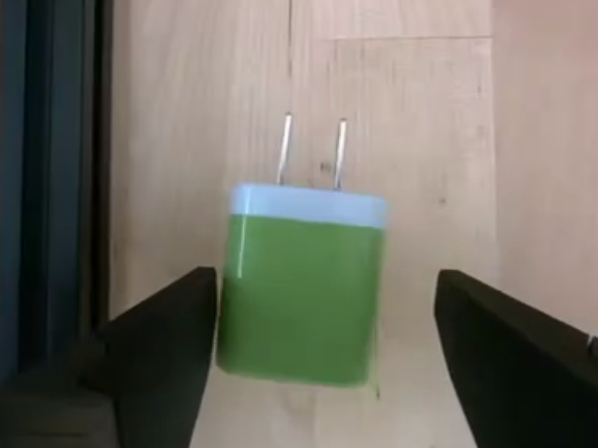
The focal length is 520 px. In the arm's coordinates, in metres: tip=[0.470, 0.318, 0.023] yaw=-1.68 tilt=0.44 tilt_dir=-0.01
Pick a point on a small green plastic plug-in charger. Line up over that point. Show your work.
Small green plastic plug-in charger: at (301, 286)
Where the gripper would land: (324, 290)
Gap right in the picture: about -0.004 m
Gap up in the picture: about 0.002 m
Picture right, in the arm's axes = (cos(yaw), sin(yaw)) = (cos(-1.68), sin(-1.68)) = (-0.109, -0.994)
Picture up, in the arm's axes = (-sin(yaw), cos(yaw)) = (0.994, -0.109)
Move = gap right * picture right + gap up * picture up = -0.004 * (-0.109, -0.994) + 0.002 * (0.994, -0.109) = (0.002, 0.004) m
New position = tip + move = (0.470, 0.318) + (0.002, 0.004) = (0.472, 0.322) m
Length of the move = sqrt(0.002^2 + 0.004^2) = 0.004 m
Lined up before moving (within 0.02 m)? 0.004 < 0.02, so yes
